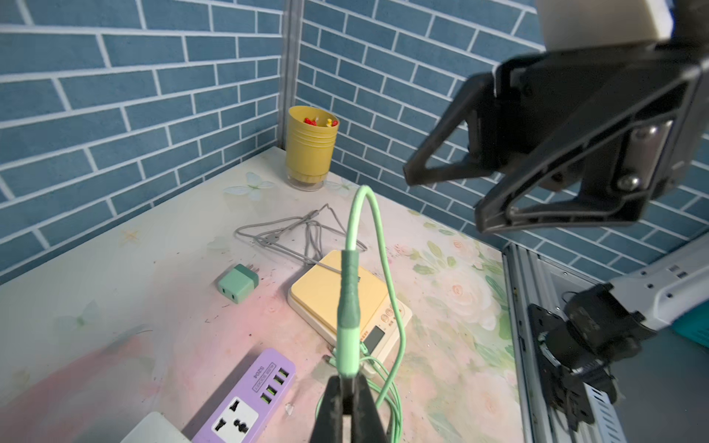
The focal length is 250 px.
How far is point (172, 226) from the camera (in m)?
0.448
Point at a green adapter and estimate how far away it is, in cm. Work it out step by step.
Pixel: (237, 283)
Edge pixels: (224, 272), (250, 293)
Size in pixels = √((250 - 224)² + (293 - 272)²) = 33 px
Actual size ≈ 5.0 cm
Depth = focal length · actual size / size in pixels = 250 · 5.0 / 33 = 37.9 cm
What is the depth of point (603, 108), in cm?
10.1
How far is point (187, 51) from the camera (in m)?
0.420
